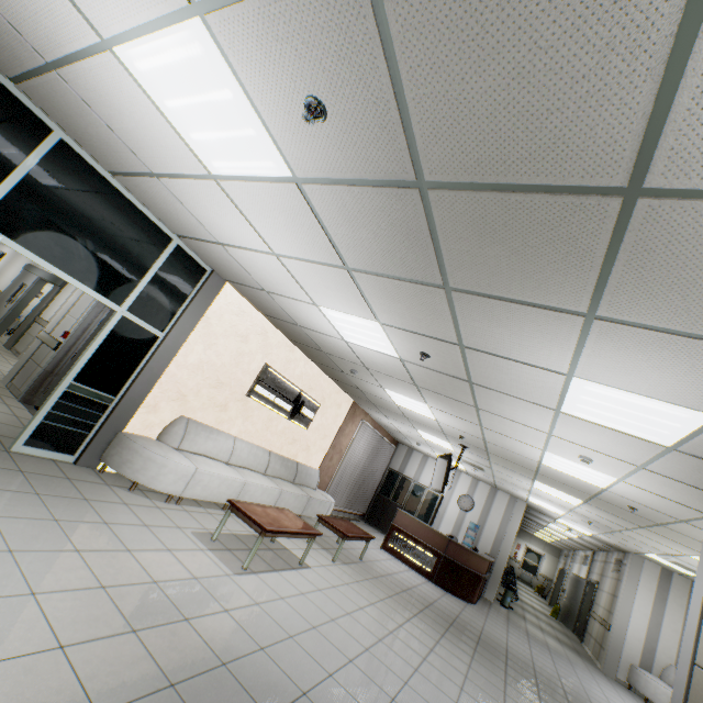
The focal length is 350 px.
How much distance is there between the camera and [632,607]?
1002 centimetres

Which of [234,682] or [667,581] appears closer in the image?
[234,682]

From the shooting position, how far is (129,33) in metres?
2.11

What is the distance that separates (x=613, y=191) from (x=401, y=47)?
1.11 metres

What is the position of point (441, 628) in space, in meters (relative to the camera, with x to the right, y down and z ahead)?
(1.54, 4.78, 6.06)

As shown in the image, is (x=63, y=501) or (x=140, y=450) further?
(x=140, y=450)

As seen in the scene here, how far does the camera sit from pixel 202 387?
600cm

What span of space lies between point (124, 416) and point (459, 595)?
903 centimetres

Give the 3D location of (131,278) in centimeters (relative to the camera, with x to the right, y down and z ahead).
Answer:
(-294, -97, 469)

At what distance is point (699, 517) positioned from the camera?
4895mm

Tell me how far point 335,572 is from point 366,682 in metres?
2.70

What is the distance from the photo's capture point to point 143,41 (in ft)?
6.86

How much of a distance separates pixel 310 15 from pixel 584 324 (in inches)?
94.3

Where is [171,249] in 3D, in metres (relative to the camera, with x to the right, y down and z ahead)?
(-2.55, -1.44, 4.99)

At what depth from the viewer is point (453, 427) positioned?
728 cm

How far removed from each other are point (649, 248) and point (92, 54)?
3669 millimetres

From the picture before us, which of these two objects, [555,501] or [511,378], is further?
[555,501]

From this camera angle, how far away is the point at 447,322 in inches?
132

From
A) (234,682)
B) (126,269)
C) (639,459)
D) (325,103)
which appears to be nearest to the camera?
(325,103)

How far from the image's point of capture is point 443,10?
1.28m

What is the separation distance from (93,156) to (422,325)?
408 cm

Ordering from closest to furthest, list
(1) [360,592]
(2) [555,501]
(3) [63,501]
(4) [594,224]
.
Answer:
(4) [594,224] < (3) [63,501] < (1) [360,592] < (2) [555,501]

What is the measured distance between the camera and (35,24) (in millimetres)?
2426
